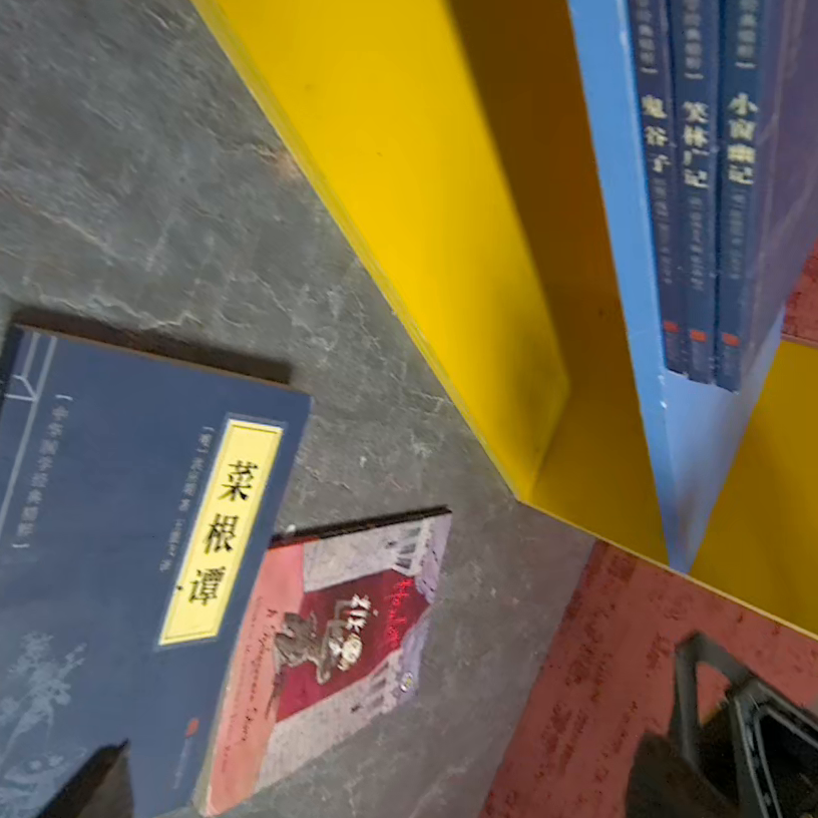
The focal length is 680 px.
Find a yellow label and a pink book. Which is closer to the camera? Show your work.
Yellow label: at (245, 452), depth: about 28.5 cm
Pink book: at (325, 665), depth: about 39.8 cm
Comparison: 28.5 < 39.8
Answer: yellow label
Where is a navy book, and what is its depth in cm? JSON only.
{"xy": [131, 460], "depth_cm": 24.4}
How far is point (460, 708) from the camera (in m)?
0.638
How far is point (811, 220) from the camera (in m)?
0.237
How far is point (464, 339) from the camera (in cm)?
41.0
